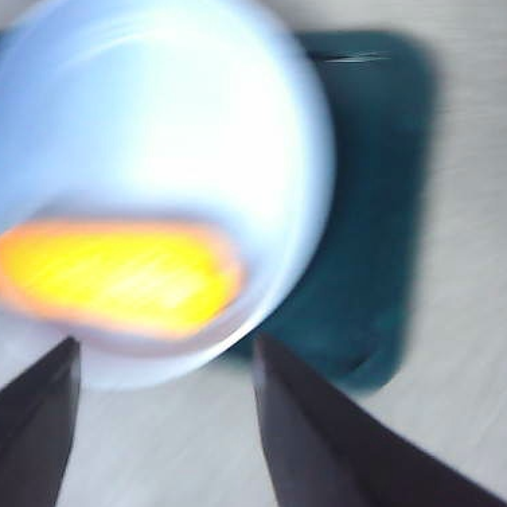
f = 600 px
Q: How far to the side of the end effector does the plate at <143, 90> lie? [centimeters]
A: left 1.2 centimeters
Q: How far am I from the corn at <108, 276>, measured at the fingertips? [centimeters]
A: 15.0 centimeters
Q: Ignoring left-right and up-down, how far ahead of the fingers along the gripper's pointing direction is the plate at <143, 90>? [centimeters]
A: 21.2 centimeters
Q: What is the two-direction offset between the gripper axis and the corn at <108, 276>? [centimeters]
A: left 2.6 centimeters, down 5.4 centimeters
